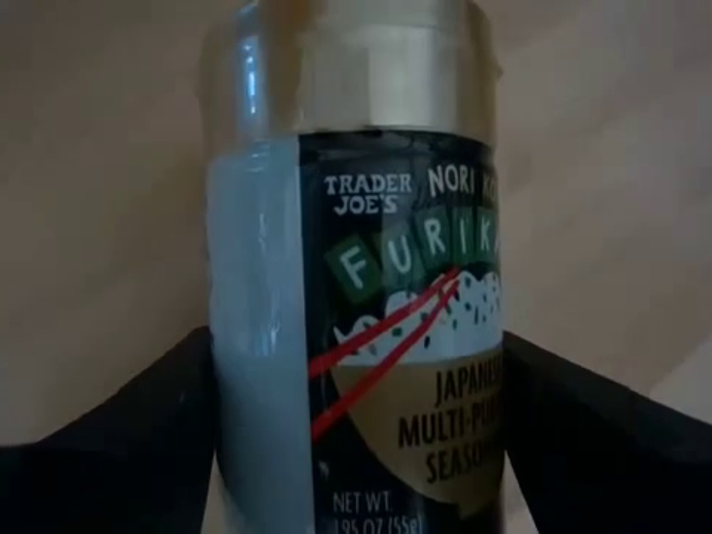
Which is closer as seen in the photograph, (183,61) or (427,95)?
(427,95)

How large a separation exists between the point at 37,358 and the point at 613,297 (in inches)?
7.42

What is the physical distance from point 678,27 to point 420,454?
8.63 inches

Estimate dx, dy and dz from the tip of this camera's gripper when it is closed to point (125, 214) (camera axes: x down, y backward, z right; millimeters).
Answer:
(-36, -27, -70)

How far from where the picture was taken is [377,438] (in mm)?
73

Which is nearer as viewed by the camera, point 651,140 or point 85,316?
point 85,316

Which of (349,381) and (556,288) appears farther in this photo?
(556,288)

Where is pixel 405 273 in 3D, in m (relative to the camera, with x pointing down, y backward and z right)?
(0.001, -0.074, 0.007)

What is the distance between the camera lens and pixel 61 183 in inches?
5.24

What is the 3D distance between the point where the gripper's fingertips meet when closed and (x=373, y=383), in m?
0.037

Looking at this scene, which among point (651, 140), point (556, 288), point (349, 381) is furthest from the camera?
point (651, 140)

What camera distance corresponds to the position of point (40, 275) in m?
0.128

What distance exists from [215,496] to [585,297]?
139 mm

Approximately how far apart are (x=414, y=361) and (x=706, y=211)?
0.180m

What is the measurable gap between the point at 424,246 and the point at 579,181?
5.17 inches

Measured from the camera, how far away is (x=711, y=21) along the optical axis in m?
0.211

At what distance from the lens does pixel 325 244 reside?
7.2cm

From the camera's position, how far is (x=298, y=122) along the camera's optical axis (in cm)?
7.3

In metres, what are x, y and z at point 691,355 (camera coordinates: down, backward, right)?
(0.033, -0.185, 0.124)

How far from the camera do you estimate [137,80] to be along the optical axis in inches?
5.64

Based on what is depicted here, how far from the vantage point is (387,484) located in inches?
2.87

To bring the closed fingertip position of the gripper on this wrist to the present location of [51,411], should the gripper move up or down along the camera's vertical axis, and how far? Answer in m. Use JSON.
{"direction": "down", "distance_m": 0.019}

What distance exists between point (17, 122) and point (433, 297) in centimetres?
13.3

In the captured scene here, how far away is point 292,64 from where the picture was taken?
0.073 meters

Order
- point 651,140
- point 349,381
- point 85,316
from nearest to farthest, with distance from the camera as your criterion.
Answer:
point 349,381, point 85,316, point 651,140

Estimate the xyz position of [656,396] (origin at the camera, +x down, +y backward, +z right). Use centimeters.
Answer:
(4.7, -17.8, 10.7)

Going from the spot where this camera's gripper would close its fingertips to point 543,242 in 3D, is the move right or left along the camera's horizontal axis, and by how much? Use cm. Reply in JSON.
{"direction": "right", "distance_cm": 6.4}
